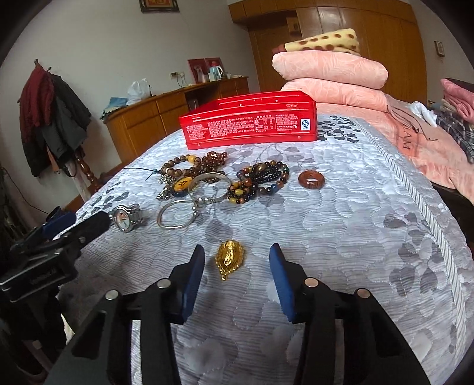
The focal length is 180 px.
The arm nudges the silver watch directly toward the gold pendant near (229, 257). In which image direction does the silver watch move, left or right? -> right
If the silver watch were pushed directly away from the centre of the photo, which way would it move in the image, right or left? -> left
